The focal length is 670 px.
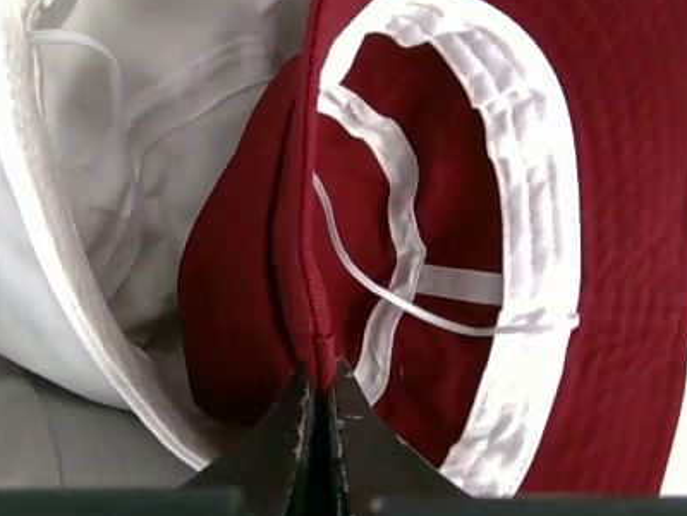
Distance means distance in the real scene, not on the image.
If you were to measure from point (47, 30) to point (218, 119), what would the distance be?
0.190ft

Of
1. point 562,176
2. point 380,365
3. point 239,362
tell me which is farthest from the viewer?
point 380,365

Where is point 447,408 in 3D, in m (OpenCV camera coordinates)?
(0.045, 0.065, 0.288)

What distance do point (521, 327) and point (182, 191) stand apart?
144 millimetres

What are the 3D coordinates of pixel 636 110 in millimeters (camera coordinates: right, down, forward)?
(99, -49, 231)

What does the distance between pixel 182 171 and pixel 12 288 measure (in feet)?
0.220

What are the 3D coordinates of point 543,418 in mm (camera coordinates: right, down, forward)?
(82, 66, 272)

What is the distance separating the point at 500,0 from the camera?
0.213m

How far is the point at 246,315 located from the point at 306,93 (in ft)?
0.218

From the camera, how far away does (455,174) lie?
27.3 centimetres

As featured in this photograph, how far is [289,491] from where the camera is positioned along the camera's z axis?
0.257 ft

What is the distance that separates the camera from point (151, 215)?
219 mm

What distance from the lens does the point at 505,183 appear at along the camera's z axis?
0.851ft

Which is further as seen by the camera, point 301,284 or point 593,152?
point 593,152

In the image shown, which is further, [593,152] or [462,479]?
[462,479]

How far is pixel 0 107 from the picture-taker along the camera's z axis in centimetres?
12.2

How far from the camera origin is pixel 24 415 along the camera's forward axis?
203 mm

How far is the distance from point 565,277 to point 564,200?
0.031 meters

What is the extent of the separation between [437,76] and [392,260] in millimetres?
85

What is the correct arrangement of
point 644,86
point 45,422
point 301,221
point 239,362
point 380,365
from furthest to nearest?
1. point 380,365
2. point 644,86
3. point 45,422
4. point 239,362
5. point 301,221

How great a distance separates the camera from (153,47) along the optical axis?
0.210 m

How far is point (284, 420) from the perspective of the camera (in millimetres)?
106

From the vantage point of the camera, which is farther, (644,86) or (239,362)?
(644,86)
